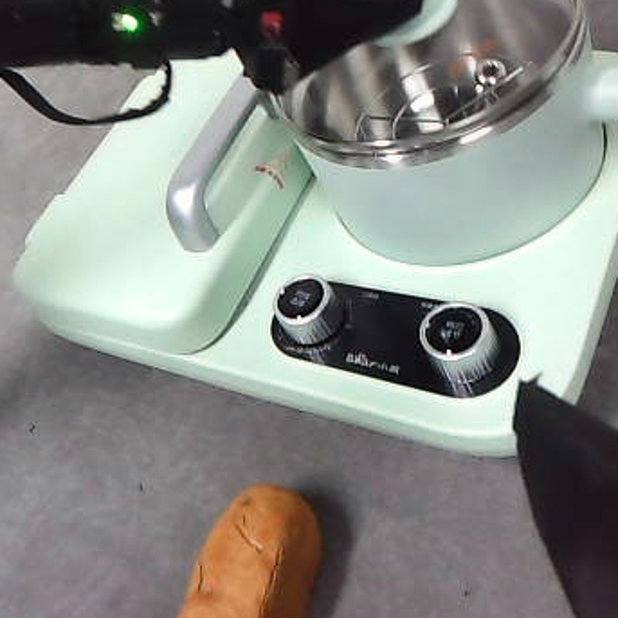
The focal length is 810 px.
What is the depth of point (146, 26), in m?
0.34
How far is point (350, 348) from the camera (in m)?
0.42
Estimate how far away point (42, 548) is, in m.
0.49
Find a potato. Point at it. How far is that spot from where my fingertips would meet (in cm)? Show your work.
Where the fingertips would meet: pixel (248, 412), depth ~ 12.3 cm
Potato: pixel (249, 572), depth ~ 37.4 cm
Forward = object depth - fingertip depth = 37.4 - 12.3 = 25.1 cm
Right of the fingertips ~ 0.3 cm
Down from the fingertips ~ 13.3 cm
Distance = sqrt(forward**2 + right**2 + down**2) = sqrt(25.1**2 + 0.3**2 + 13.3**2) = 28.4 cm
